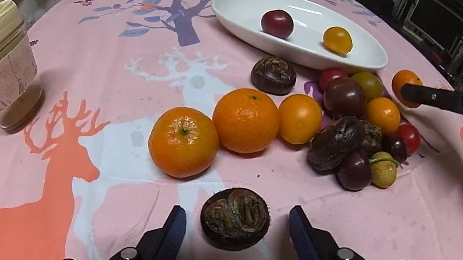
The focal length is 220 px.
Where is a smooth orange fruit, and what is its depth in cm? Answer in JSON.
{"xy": [184, 143], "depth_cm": 12.1}
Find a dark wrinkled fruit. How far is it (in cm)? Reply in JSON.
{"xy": [234, 218], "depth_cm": 11.1}
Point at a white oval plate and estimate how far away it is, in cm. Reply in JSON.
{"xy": [238, 11], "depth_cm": 28.5}
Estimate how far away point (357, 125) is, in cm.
13.2
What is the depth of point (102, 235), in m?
0.108
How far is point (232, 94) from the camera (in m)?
0.142
